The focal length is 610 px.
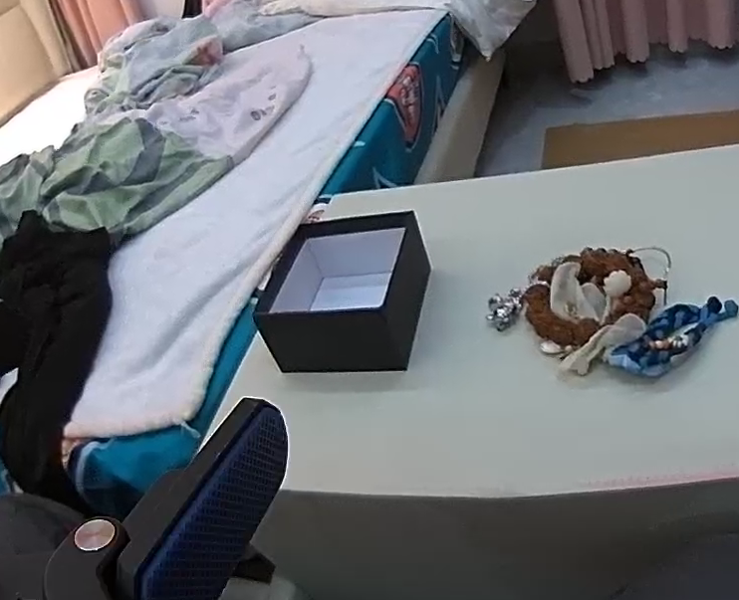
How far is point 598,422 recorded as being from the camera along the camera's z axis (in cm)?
34.3

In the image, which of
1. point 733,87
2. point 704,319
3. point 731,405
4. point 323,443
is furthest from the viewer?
point 733,87

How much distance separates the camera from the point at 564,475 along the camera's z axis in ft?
1.059

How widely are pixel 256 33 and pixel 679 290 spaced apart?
1.408 meters

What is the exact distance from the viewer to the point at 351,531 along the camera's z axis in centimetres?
39.9

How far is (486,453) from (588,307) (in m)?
0.121

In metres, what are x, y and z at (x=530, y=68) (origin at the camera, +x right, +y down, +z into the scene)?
(0.516, -0.774, 1.895)

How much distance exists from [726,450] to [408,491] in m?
0.183

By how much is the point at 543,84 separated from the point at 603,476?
177.6cm

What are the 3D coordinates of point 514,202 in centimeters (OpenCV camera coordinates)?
(13.5, -9.1, 55.8)

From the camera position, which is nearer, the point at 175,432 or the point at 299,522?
the point at 299,522

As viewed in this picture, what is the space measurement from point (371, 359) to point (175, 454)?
6.95 inches

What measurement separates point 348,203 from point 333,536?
362mm

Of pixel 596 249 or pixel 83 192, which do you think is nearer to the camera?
pixel 596 249

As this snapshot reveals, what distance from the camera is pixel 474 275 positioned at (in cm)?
49.5

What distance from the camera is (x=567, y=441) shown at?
34.1 centimetres

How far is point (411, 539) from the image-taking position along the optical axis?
0.384 m

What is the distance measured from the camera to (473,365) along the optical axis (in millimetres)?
418

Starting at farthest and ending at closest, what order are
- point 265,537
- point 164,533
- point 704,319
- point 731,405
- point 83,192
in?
1. point 83,192
2. point 265,537
3. point 704,319
4. point 731,405
5. point 164,533

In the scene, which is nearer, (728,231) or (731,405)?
(731,405)

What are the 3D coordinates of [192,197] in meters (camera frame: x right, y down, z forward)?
(-0.242, -0.128, 0.795)

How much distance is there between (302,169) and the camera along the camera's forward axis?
2.481ft

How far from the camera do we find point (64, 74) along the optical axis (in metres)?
2.415
